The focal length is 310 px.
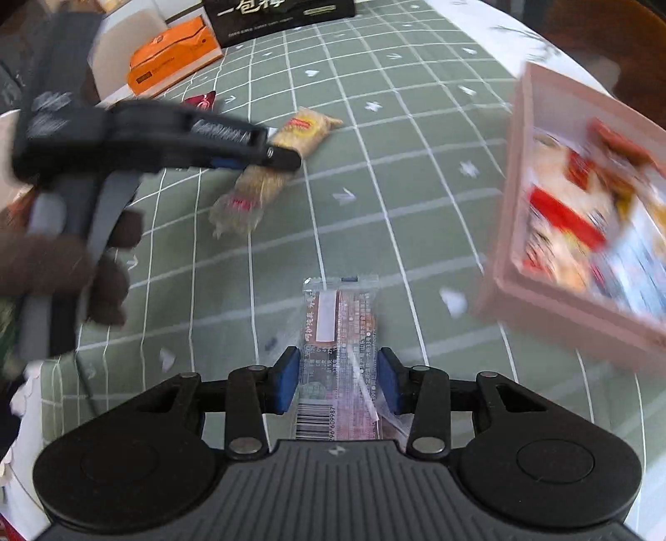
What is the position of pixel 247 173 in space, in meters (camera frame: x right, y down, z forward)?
(-0.066, -0.080, 0.215)

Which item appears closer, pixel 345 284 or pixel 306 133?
pixel 345 284

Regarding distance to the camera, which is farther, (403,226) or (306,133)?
(306,133)

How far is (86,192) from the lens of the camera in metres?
0.10

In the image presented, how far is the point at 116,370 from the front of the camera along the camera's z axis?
20.5 cm

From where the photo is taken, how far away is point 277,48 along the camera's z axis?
0.35 meters

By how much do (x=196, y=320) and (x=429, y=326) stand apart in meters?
0.16

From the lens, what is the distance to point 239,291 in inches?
8.26

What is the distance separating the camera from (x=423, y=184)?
216 mm

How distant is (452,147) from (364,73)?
0.477 ft

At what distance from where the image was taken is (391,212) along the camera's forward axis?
0.21 metres

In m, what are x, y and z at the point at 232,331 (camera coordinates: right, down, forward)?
(-0.070, 0.034, 0.200)

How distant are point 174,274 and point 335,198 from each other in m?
0.14

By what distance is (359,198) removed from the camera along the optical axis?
0.726ft

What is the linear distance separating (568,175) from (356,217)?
16.8 cm

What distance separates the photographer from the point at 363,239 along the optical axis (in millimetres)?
208

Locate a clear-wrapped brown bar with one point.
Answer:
[342, 329]

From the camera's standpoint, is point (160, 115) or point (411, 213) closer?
point (160, 115)
